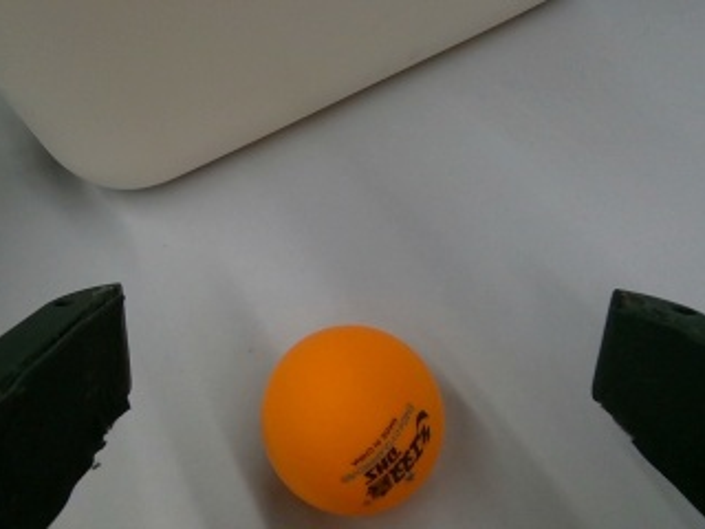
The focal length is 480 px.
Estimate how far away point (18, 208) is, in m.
0.18
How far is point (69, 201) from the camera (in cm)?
18.1
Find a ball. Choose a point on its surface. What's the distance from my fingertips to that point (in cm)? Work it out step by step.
Where the fingertips would meet: at (349, 292), depth ≈ 11.2 cm
Ball: at (353, 419), depth ≈ 9.0 cm
Forward = object depth − fingertip depth = 9.0 − 11.2 = -2.2 cm
Right of the fingertips ≈ -0.1 cm
Down from the fingertips ≈ 2.3 cm
Total distance = √(forward² + right² + down²) = √((-2.2)² + (-0.1)² + 2.3²) = 3.2 cm
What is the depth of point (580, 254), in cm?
14.6
